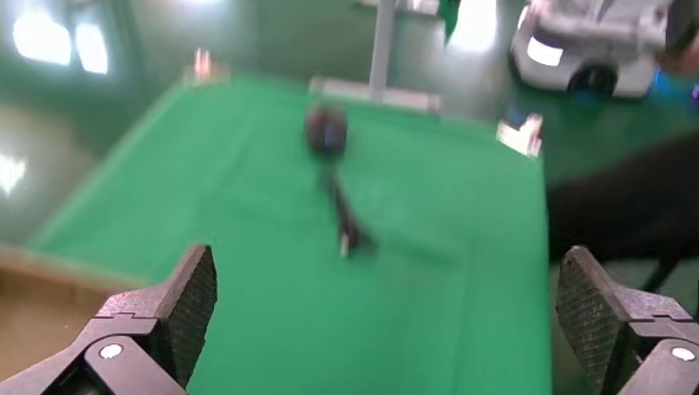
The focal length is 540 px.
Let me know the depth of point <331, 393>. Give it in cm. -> ~50.3 cm
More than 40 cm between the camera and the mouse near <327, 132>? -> yep
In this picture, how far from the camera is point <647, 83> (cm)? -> ~249.3 cm
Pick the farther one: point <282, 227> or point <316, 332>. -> point <282, 227>
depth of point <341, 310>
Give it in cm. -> ~57.3 cm
